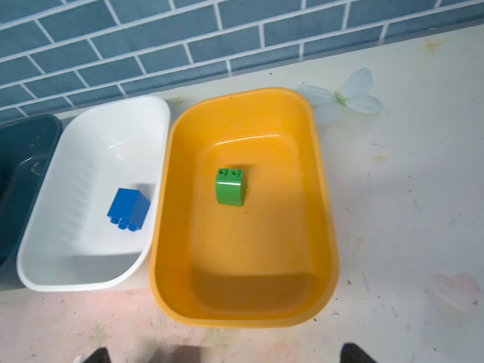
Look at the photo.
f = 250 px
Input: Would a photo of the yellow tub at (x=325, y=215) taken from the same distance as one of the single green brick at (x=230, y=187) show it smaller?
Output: no
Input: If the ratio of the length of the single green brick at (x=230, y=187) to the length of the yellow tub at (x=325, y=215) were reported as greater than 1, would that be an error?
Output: yes
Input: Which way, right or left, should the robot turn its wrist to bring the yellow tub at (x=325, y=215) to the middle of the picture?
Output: right
